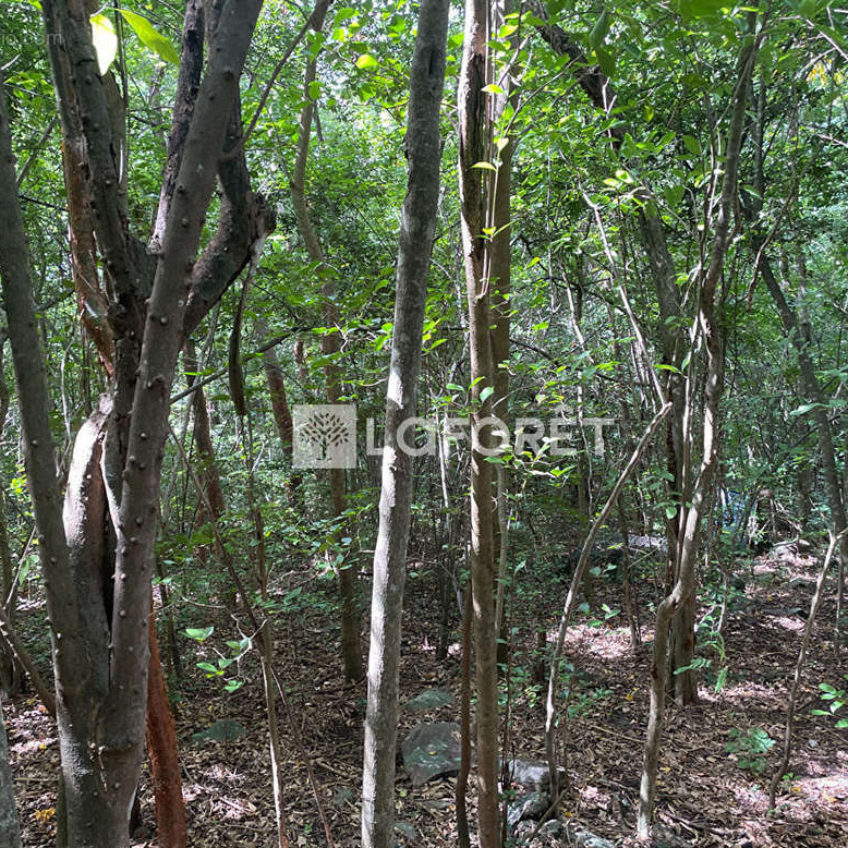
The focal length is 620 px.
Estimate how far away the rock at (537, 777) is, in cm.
380.5
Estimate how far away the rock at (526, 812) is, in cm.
347.5
